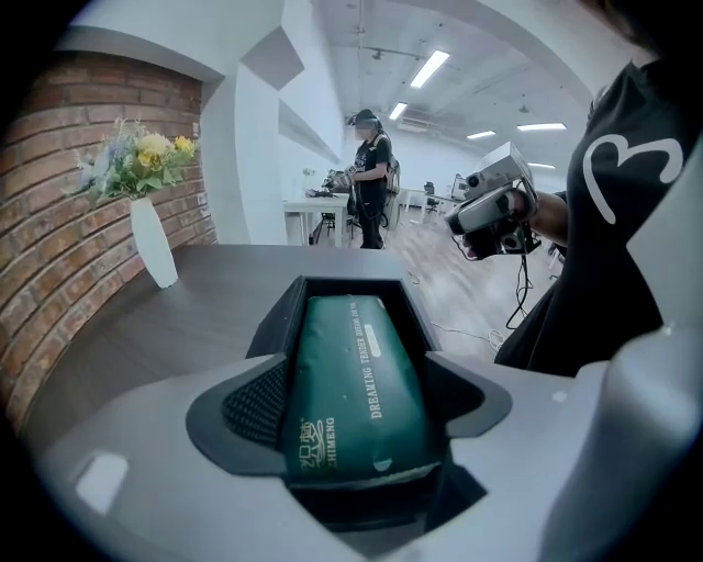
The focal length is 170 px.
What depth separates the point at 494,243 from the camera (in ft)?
0.643

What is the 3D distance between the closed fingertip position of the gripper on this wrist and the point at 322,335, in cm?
3.3

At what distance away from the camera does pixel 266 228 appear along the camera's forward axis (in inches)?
31.33

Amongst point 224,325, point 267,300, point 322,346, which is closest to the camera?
point 322,346

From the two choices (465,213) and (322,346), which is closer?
(322,346)

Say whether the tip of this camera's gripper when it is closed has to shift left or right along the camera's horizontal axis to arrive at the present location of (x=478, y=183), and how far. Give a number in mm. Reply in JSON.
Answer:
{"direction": "right", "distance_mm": 180}

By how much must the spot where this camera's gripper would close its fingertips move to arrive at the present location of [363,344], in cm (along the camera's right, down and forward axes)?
(-0.2, -1.1, -0.7)

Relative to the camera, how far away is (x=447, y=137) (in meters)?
3.808

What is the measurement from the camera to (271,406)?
66mm

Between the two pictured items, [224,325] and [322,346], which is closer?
[322,346]

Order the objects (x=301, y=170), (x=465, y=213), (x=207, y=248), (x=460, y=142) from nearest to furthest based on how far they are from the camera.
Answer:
(x=465, y=213) → (x=207, y=248) → (x=301, y=170) → (x=460, y=142)

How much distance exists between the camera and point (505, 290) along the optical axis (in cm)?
173.9

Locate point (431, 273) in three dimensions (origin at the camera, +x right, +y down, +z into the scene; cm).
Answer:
(96.4, -6.8, 194.8)

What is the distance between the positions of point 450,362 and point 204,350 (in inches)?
11.24

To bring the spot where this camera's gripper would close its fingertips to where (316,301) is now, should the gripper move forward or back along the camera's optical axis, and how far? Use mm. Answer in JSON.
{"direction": "forward", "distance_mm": 27}

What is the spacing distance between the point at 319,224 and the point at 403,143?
12.782 feet

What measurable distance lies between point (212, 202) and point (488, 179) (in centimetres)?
91.0

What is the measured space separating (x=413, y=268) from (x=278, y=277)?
193.8cm

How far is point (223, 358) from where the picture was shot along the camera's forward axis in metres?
0.175

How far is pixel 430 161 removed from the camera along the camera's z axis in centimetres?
430.9

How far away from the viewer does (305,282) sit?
0.181 m

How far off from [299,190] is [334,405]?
5.973ft

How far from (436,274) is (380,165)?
1402mm

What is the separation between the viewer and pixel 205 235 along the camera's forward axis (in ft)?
1.878

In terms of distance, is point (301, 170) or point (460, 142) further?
point (460, 142)

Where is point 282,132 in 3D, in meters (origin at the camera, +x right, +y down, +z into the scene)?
(-0.594, -1.241, 1.056)

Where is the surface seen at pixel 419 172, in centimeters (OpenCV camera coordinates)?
(207.5, -338.7, 452.5)
